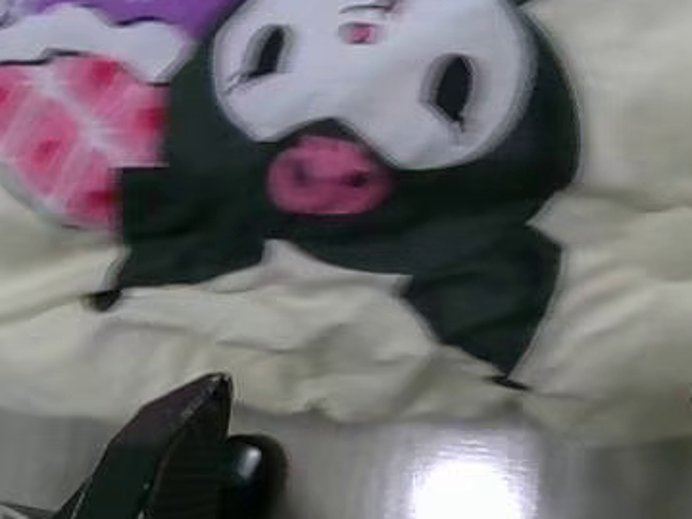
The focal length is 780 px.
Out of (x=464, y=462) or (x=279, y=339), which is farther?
(x=464, y=462)

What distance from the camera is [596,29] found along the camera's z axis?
0.25m

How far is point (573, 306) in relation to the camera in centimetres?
29.0

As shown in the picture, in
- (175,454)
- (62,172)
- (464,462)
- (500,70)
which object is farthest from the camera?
(464,462)

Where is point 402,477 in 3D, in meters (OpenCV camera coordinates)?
(0.049, 0.187, 0.651)

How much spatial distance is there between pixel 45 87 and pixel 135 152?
0.04 metres

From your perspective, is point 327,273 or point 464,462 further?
point 464,462

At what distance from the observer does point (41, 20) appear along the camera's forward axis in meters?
0.29

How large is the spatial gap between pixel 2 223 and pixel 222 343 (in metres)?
0.11

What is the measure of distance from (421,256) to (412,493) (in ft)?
1.34

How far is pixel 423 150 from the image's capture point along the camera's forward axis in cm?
26.2

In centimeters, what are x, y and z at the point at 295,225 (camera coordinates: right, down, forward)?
(-1.8, -1.2, 29.1)

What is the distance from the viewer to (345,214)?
283mm

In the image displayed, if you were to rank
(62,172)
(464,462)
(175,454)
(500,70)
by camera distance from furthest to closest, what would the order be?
(464,462), (62,172), (500,70), (175,454)

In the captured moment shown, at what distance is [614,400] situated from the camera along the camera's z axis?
0.32 meters

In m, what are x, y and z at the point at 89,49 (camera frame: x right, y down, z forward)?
(-0.092, -0.075, 0.288)

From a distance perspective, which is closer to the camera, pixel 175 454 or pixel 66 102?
pixel 175 454

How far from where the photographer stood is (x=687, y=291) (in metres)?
0.28

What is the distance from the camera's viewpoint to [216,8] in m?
0.27

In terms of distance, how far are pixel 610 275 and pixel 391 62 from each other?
0.369 ft

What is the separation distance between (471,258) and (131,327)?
17.5 centimetres

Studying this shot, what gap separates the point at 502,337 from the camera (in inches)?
12.08

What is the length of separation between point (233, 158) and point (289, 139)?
24 mm
